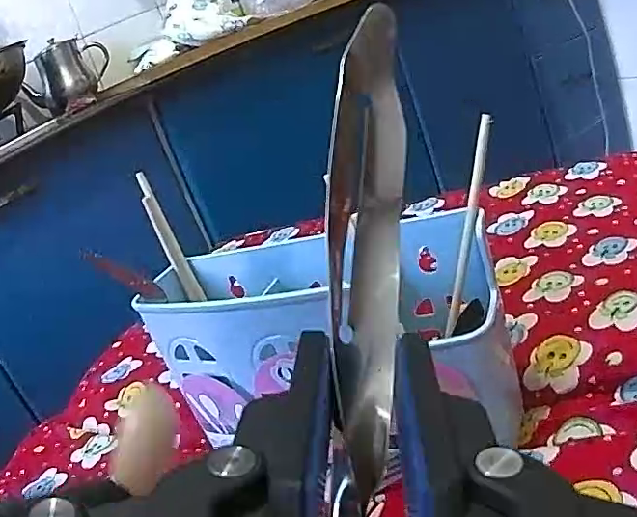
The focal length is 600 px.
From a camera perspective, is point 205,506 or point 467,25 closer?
point 205,506

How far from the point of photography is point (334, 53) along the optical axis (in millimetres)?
971

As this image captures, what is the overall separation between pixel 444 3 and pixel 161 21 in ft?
2.161

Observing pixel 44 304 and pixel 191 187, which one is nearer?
pixel 44 304

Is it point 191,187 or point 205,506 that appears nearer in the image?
point 205,506

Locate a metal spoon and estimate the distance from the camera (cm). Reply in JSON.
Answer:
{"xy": [365, 197], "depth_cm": 11.5}

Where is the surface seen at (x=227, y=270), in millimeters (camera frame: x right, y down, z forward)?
(-55, 8, 359)

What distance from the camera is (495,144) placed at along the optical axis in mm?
1235

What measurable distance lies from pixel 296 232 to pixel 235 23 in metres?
0.426

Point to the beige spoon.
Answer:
(151, 438)

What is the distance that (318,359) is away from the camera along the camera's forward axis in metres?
0.108

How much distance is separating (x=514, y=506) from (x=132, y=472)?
17.3 centimetres

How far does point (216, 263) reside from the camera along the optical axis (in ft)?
1.181

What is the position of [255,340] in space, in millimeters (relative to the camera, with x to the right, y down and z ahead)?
(-31, 40, 288)

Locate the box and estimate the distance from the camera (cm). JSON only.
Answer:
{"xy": [252, 317], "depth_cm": 28.1}

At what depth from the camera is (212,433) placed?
34.3 cm

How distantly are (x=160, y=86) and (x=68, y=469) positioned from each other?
0.602 m

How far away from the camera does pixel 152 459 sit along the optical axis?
213 mm

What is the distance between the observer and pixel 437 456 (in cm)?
8.0

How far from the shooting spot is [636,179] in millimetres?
446
